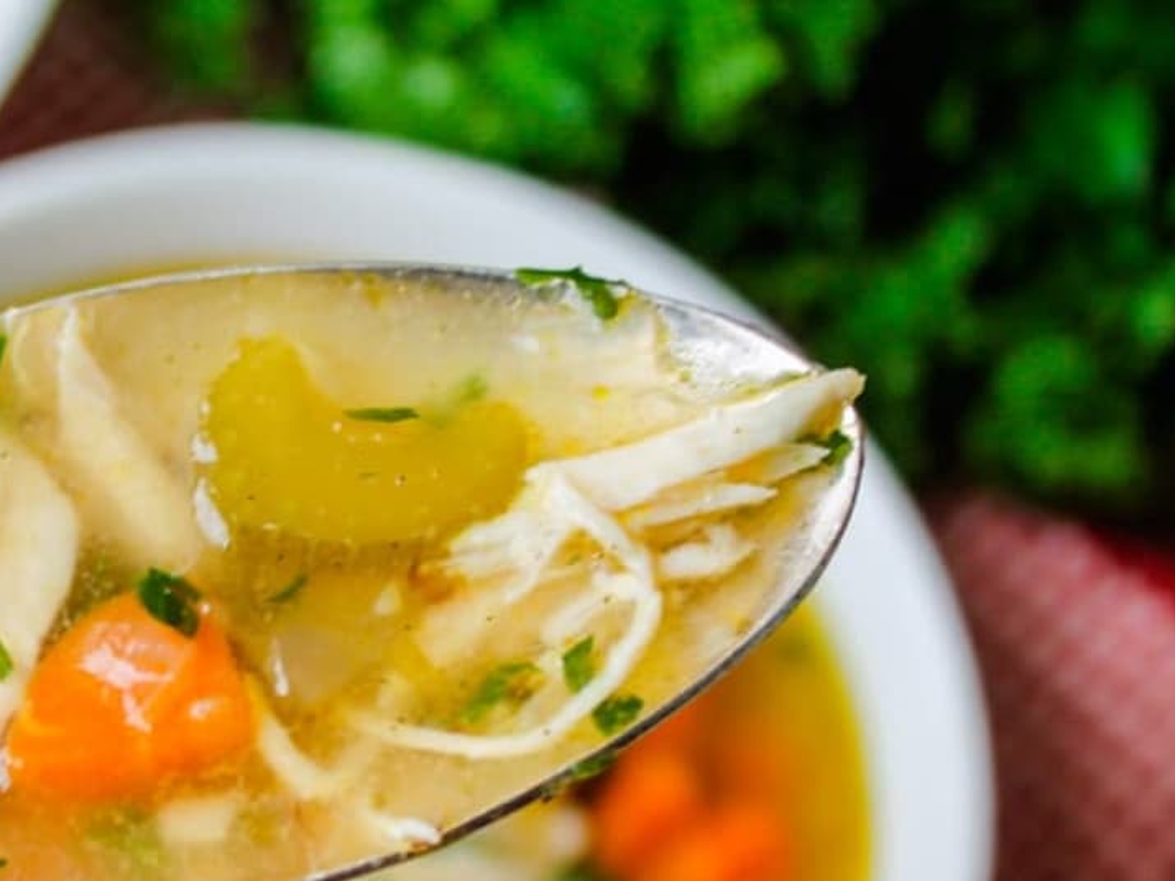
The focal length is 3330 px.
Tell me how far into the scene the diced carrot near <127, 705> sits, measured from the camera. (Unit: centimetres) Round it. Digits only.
19
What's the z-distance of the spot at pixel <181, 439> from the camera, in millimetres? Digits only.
197
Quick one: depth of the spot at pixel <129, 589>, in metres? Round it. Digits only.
0.20
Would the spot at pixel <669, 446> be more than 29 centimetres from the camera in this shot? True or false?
False
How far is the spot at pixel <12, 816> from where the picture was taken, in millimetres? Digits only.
195
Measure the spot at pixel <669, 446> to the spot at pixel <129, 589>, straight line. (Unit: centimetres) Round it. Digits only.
3
